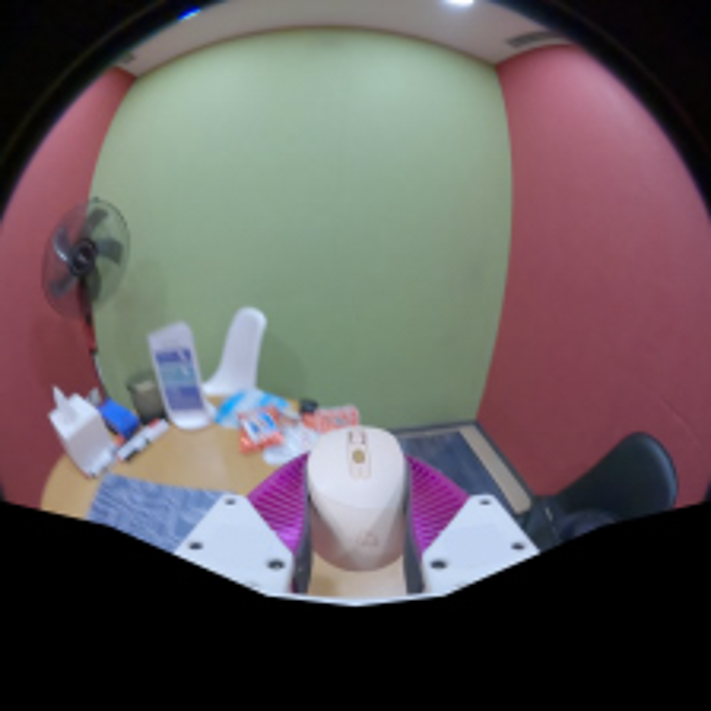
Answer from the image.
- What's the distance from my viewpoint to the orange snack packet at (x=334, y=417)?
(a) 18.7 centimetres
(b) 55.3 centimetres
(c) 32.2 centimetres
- b
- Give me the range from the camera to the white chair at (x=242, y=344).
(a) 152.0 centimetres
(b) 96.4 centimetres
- b
